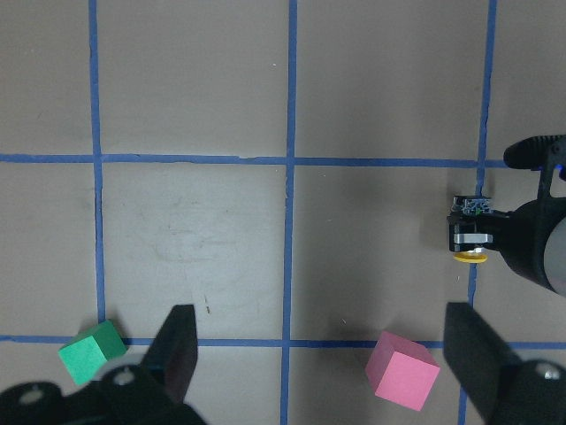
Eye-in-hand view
If the pink cube seen at (401, 369) and the green cube seen at (99, 344) were accidentally swapped, on which side of the green cube seen at (99, 344) would the pink cube seen at (401, 369) then be, right or left?
=> left
If you had to point to where the green cube seen at (99, 344) is, would you point right or left of centre?
=> left
Which way should I slide the crop box to centre the pink cube seen at (401, 369), left or right?
=> right
